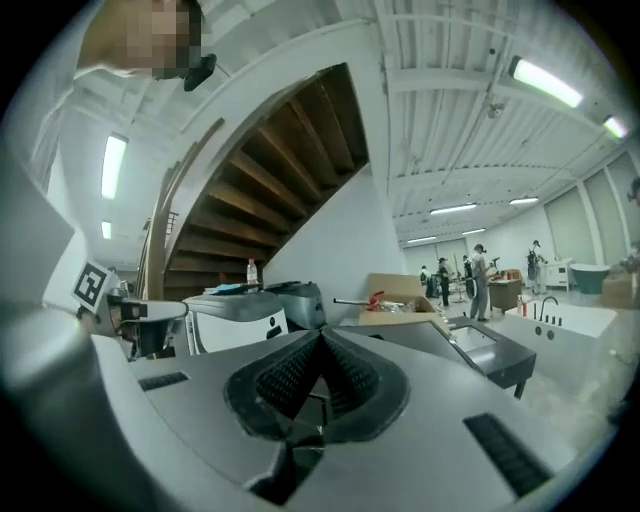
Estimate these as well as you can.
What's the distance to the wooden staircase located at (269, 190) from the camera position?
1.23 m

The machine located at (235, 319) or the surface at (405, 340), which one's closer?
the surface at (405, 340)

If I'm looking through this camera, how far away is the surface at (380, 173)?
1.73 m

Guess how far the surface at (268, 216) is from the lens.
1.48 m

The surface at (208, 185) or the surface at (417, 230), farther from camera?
the surface at (417, 230)

